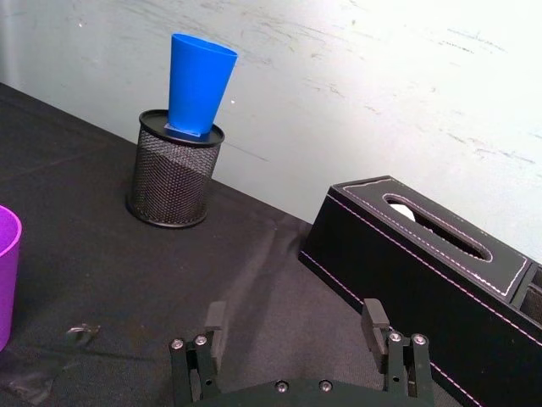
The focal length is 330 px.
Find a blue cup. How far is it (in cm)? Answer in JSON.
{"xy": [201, 64], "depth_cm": 29.2}
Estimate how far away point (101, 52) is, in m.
0.756
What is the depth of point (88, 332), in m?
0.219
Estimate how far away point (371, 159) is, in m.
0.637
